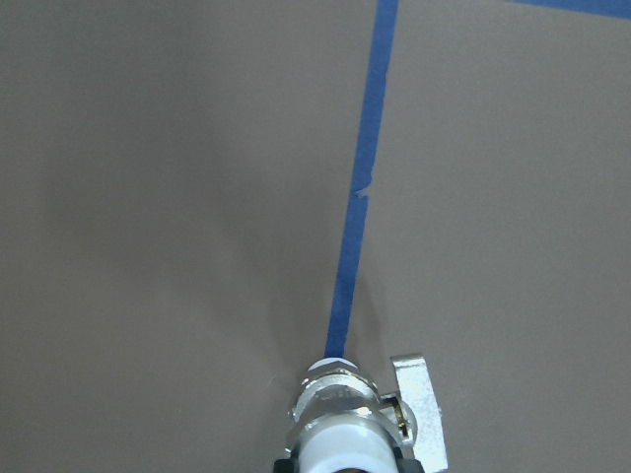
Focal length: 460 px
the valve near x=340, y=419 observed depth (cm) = 16
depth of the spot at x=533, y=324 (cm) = 23
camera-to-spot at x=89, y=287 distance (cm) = 23
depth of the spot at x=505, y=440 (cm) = 24
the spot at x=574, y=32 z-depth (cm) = 22
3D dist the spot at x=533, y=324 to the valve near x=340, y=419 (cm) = 13
